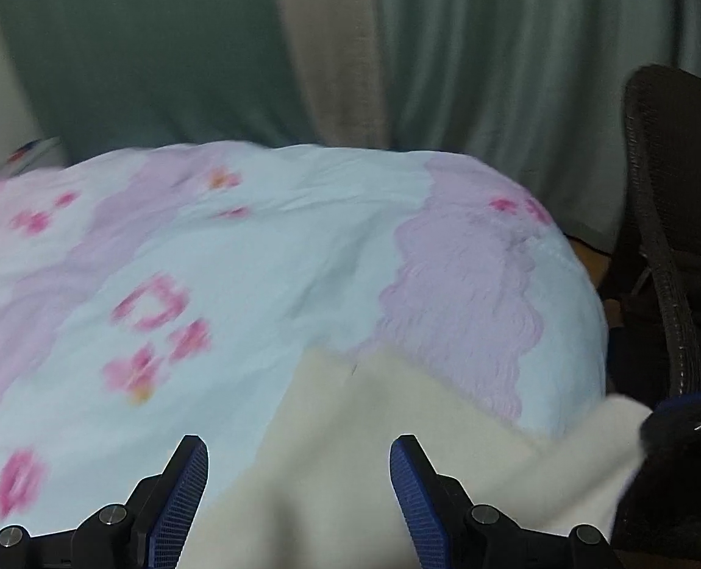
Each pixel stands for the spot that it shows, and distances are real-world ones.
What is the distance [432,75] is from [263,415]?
120.0 cm

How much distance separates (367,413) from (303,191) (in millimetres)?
263

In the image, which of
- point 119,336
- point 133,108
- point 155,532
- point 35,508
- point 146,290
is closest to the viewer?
point 155,532

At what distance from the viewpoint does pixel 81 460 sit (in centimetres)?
19.7

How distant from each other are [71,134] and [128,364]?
1836mm

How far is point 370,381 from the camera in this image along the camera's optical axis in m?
0.24

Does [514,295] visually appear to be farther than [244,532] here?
Yes

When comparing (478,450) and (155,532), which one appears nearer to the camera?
(155,532)

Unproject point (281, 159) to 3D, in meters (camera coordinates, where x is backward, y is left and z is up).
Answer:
(-0.462, 0.083, 0.164)

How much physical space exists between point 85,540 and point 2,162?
2.40 metres

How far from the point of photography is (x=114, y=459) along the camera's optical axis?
0.20 metres

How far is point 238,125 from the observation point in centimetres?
131.8

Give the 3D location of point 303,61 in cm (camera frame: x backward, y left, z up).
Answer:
(-106.9, 12.4, 73.7)

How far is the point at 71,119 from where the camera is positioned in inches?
51.96

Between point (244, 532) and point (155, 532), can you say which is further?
point (244, 532)

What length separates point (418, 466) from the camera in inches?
3.63

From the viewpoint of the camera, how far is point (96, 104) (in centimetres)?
126.7

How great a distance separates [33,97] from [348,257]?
84.33 inches

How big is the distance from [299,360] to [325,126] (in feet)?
3.70

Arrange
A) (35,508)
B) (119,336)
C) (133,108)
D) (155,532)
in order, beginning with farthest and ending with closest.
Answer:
(133,108) > (119,336) > (35,508) > (155,532)

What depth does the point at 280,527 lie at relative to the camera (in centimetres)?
16.4

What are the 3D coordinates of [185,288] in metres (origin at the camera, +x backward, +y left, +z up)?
(-0.312, 0.146, -0.001)

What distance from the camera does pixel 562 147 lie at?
3.467 feet
